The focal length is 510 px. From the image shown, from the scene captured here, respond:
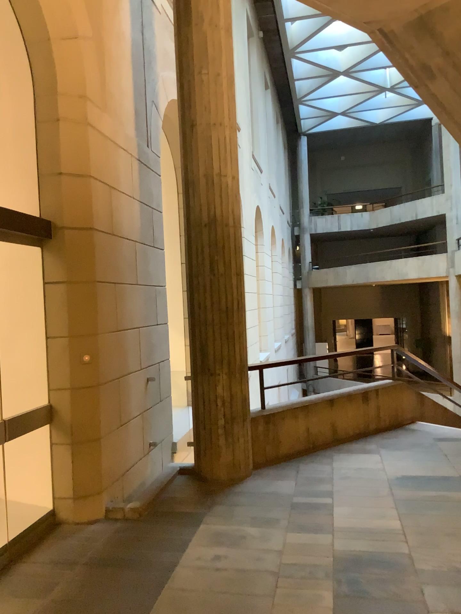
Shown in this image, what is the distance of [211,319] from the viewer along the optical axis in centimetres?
439

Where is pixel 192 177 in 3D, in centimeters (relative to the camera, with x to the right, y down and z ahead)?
(-32, -106, 438)

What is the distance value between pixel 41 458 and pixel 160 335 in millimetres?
1584

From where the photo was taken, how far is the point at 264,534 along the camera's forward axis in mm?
3328

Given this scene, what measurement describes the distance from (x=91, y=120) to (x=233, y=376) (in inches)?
92.6

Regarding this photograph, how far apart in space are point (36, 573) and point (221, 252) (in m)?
2.67

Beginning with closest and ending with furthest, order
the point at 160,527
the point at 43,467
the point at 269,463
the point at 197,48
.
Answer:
1. the point at 160,527
2. the point at 43,467
3. the point at 197,48
4. the point at 269,463

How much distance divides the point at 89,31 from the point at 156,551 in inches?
142

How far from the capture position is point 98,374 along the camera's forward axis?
3768mm

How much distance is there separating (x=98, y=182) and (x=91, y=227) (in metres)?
0.39

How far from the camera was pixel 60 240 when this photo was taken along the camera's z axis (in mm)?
3674

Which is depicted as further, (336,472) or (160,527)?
(336,472)

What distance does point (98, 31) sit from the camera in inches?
154

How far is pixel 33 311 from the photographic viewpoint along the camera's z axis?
3.92m

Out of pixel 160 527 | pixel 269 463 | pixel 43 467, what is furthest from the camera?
pixel 269 463

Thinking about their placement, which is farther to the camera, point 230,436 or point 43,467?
point 230,436

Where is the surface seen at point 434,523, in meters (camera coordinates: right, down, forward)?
(1.38, 1.49, 3.42)

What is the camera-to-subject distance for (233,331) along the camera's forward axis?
4434 millimetres

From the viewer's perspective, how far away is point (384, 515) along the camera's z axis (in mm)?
3551

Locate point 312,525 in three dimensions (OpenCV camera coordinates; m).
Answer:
(0.56, 1.52, 3.44)

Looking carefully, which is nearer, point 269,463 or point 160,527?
point 160,527

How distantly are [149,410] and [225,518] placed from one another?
1.37 meters

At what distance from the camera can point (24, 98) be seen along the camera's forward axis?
386 centimetres
